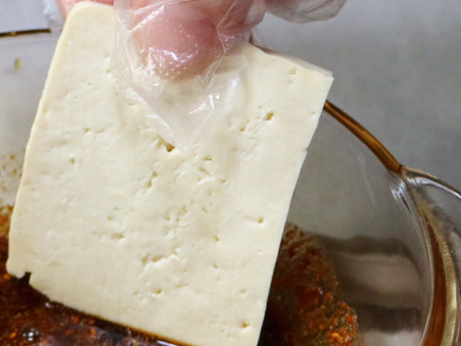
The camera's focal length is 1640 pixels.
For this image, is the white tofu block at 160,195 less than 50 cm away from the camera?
Yes
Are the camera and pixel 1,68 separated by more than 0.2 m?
Yes
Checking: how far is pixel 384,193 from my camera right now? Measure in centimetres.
About 35.5 cm.
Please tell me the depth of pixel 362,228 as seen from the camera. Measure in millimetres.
The camera is 365 mm from pixel 362,228.
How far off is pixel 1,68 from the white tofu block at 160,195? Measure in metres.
roughly 0.052 m
